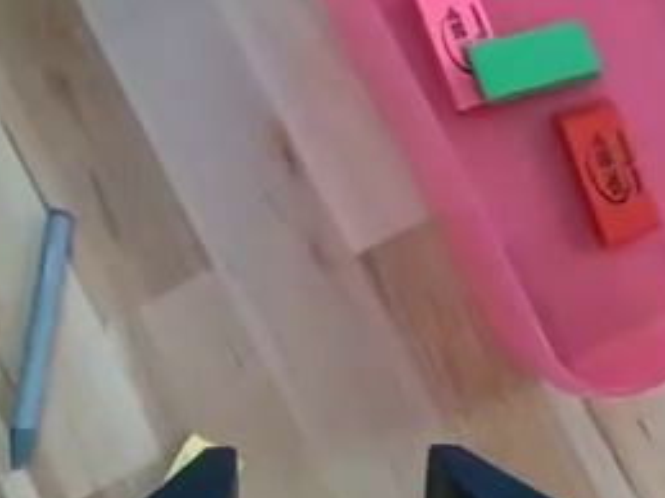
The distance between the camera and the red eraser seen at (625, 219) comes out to 27.8 cm.
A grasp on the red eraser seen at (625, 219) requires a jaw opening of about 2.1 cm.
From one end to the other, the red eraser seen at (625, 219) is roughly 4.8 cm.
